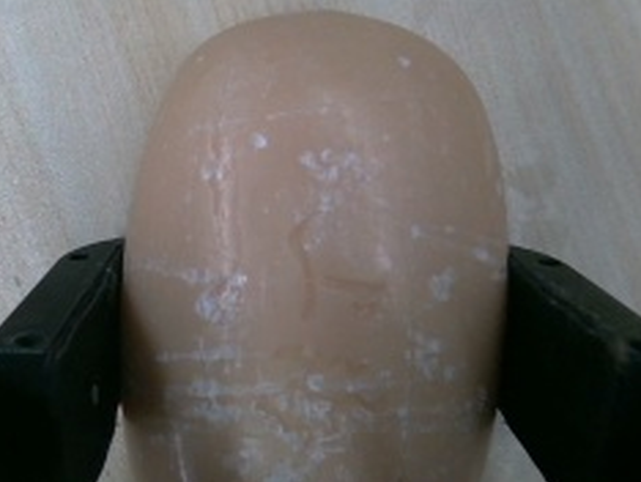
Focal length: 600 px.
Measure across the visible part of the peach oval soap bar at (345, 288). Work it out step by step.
Real span ≈ 5.0 cm
Edges: (124, 288), (502, 288)
Span in the image = 502 - 124 = 378 px
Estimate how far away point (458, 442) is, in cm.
7.4
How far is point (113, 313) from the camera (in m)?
0.08
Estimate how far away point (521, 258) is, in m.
0.09
